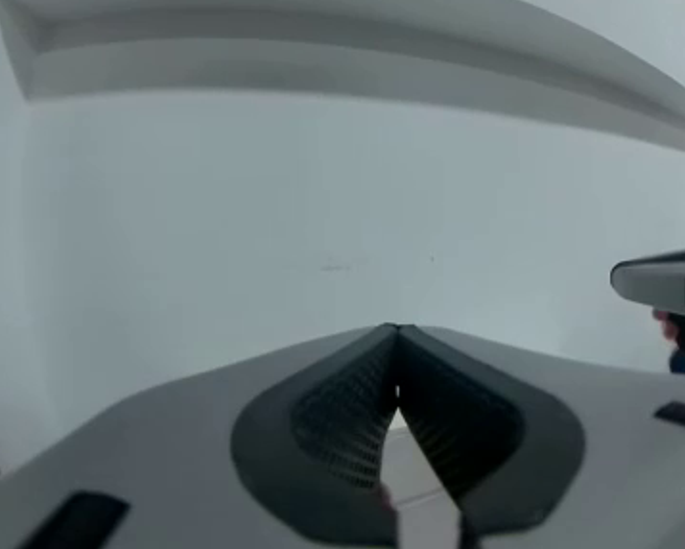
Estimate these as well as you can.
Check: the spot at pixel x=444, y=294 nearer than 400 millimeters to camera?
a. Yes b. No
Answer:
b
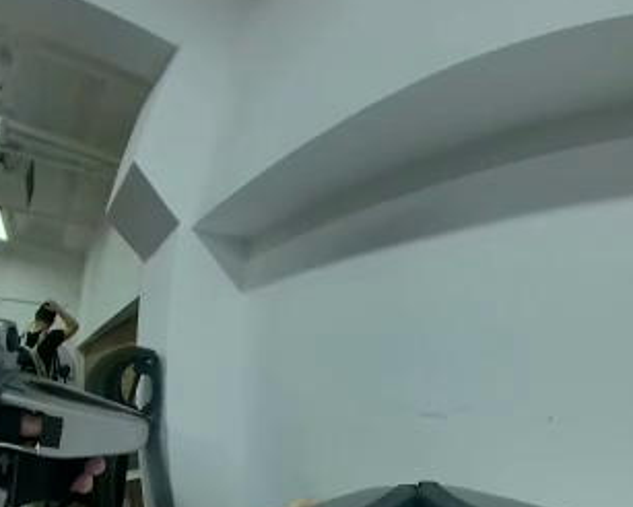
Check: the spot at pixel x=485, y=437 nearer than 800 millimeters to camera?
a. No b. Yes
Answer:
b
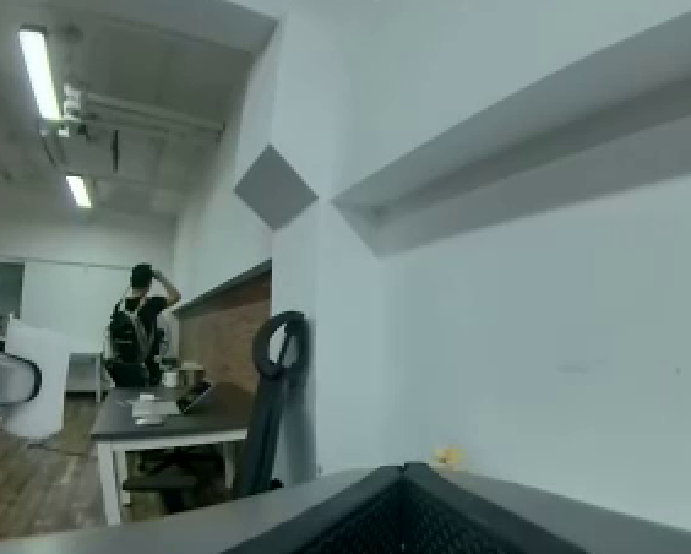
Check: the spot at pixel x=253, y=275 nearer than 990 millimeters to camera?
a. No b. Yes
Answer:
a
